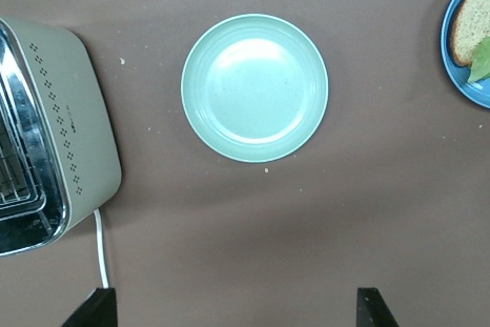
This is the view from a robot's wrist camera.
How do I get my jaws over to the toaster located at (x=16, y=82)? Need all three directions. I need it in mm.
Answer:
231 millimeters left, 100 millimeters up, 237 millimeters forward
